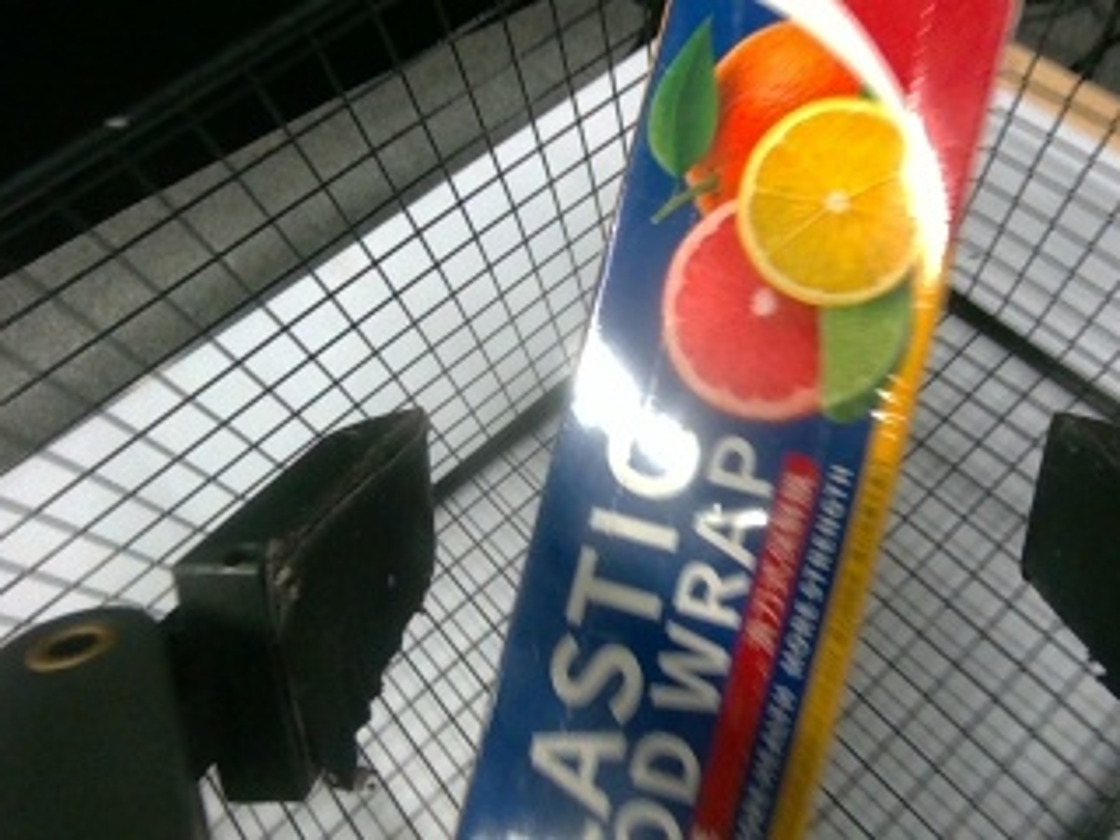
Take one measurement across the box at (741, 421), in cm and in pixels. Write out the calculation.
Actual size ≈ 5.1 cm
Edge pixels: (571, 378), (900, 462)
Size in pixels = √((900 - 571)² + (462 - 378)²) = 340 px
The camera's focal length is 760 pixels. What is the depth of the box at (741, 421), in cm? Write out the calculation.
Distance = focal length · actual size / size in pixels = 760 · 5.1 / 340 = 11.4 cm
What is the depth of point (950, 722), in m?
0.218
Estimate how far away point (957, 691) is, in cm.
22.2
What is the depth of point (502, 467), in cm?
26.6
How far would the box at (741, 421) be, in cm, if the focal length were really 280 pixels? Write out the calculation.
Distance = focal length · actual size / size in pixels = 280 · 5.1 / 340 = 4.2 cm
